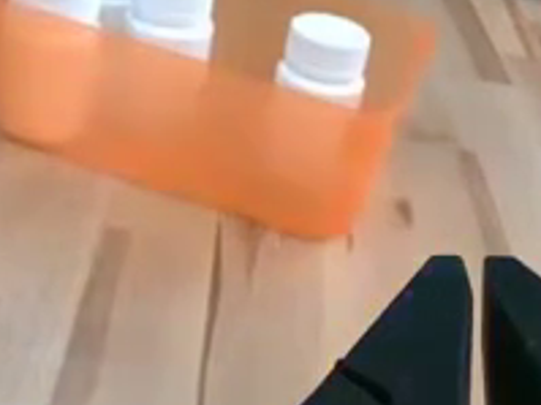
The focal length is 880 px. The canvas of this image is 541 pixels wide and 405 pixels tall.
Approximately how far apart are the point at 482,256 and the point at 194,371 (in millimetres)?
146

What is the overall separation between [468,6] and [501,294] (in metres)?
0.613

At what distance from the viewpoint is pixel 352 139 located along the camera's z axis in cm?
35.0

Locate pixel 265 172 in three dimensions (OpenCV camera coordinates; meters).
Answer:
(-0.001, -0.013, 0.371)

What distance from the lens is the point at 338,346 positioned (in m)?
0.326

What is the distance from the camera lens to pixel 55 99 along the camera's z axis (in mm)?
382

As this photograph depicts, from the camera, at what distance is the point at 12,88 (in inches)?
15.16

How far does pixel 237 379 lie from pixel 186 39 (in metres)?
0.165

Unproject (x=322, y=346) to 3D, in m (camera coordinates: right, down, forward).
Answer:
(0.020, 0.052, 0.324)

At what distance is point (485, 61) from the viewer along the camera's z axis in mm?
576

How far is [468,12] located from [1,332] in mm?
461

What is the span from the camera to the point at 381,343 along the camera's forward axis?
8.0 centimetres

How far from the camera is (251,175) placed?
0.374 meters

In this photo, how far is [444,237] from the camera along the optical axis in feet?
1.292

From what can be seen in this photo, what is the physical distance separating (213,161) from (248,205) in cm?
2.4

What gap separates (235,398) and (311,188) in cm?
10.3

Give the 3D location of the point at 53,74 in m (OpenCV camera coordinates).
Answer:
(-0.086, -0.053, 0.376)

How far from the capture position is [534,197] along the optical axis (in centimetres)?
43.7
